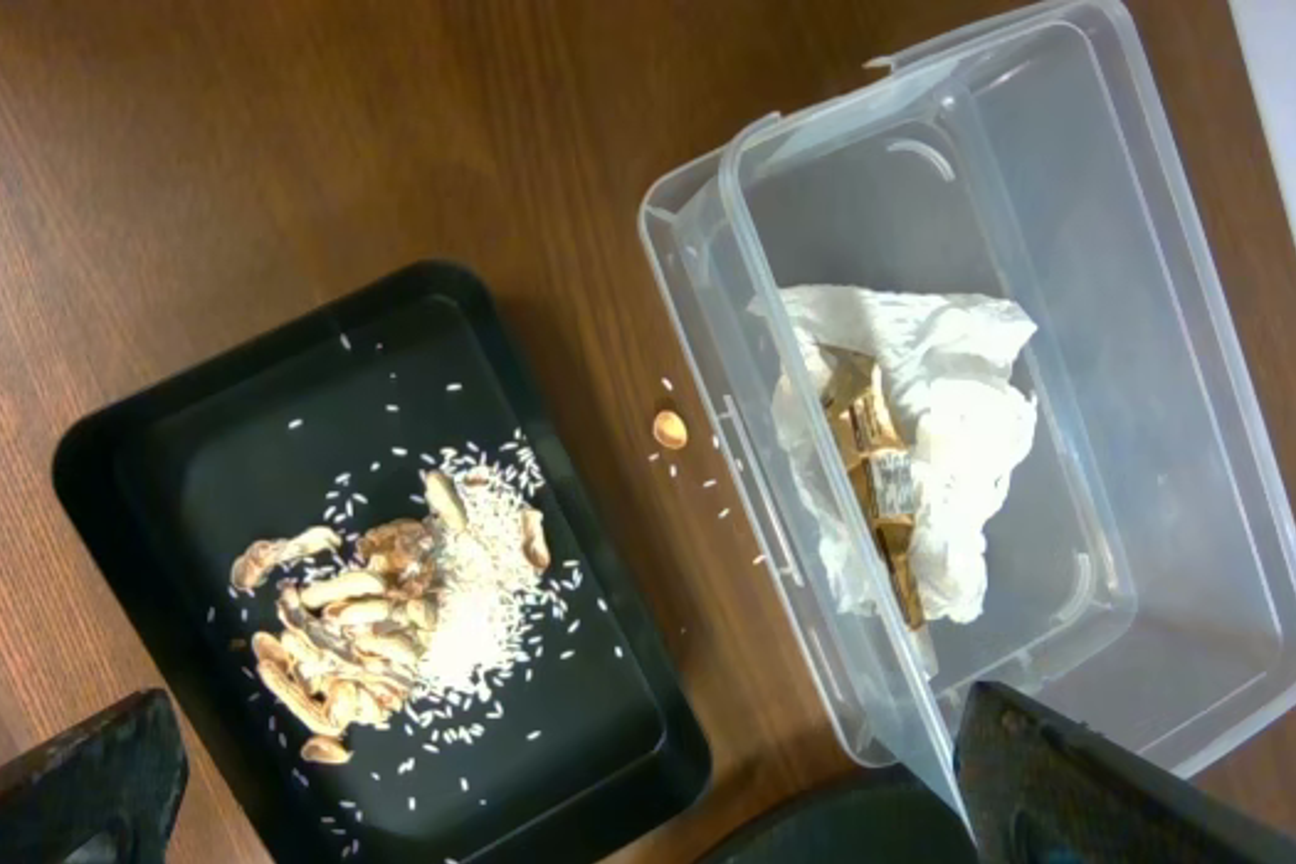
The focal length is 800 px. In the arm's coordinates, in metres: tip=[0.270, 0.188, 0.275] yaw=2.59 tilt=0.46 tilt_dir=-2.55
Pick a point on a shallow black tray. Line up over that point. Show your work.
Shallow black tray: pixel (188, 470)
Spot straight below the gripper: (455, 497)
Offset right in the image ≈ -0.116 m
Offset up in the image ≈ 0.013 m
Image right, in the arm's axes = (cos(yaw), sin(yaw)) = (cos(2.59), sin(2.59)) = (-0.852, 0.524)
Image up, in the arm's axes = (-sin(yaw), cos(yaw)) = (-0.524, -0.852)
Move = offset right × image right + offset up × image up = -0.116 × (-0.852, 0.524) + 0.013 × (-0.524, -0.852) = (0.092, -0.072) m
Target = tip + move = (0.270, 0.188) + (0.092, -0.072) = (0.362, 0.116) m
Length of the move = √(0.092² + (-0.072)²) = 0.117 m
Lined up already (within 0.02 m)? 0.117 ≥ 0.02, so no
